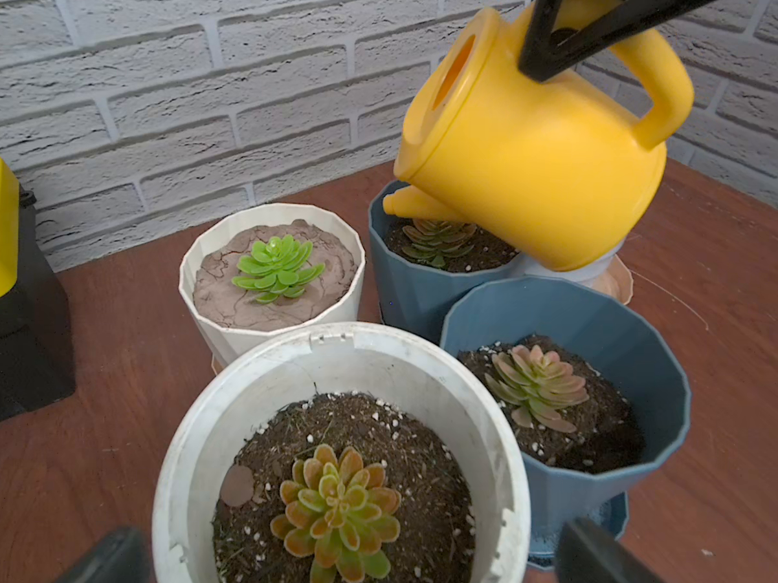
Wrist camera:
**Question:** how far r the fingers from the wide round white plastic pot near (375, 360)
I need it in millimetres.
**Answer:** Approximately 168 mm.

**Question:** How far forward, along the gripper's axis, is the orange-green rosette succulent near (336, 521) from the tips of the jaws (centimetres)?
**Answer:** The orange-green rosette succulent near (336, 521) is 7.8 cm ahead.

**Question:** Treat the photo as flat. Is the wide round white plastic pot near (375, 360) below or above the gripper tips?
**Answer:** In the photo, the wide round white plastic pot near (375, 360) is above the gripper tips.

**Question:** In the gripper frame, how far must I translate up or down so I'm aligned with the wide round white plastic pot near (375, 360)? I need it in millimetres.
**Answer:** The gripper's vertical error to the wide round white plastic pot near (375, 360), expressed in its own frame, is 66 mm down.

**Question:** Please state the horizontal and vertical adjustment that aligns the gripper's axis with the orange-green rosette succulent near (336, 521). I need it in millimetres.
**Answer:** Aligning the claw with the orange-green rosette succulent near (336, 521) in the tool frame takes 9 mm left and 100 mm down.

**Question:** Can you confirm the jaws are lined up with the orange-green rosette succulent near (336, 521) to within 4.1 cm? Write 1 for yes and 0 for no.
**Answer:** 0

